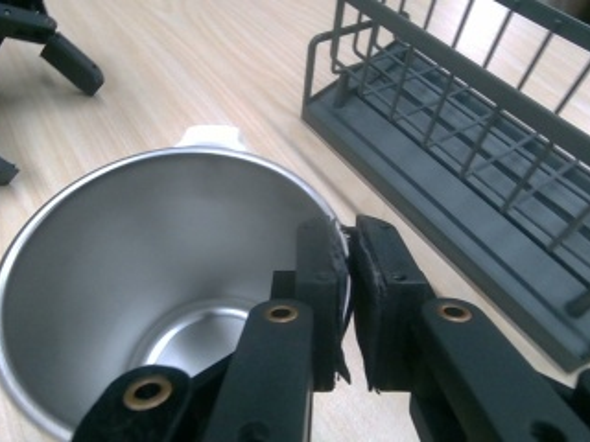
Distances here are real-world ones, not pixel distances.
Q: distance between the spot at pixel (x=28, y=194) and the spot at pixel (x=413, y=190)? A rough figure will do.
23 cm
am i right that the spot at pixel (x=531, y=115) is further from camera than the spot at pixel (x=271, y=39)
(yes/no)
no
How far is the spot at pixel (x=447, y=218) from where the picture was taken? A rough figure will do.
23 cm
Which object, the spot at pixel (x=463, y=70) or the spot at pixel (x=28, y=194), has more distance to the camera?
the spot at pixel (x=28, y=194)
What's the depth of the spot at pixel (x=275, y=43) in this frame? A rough figure will do.
36 cm
Depth to the spot at pixel (x=413, y=190), please. A rough figure will do.
24 cm
how far between the spot at pixel (x=447, y=218) and the spot at pixel (x=531, y=115)
A rough figure will do.
8 cm
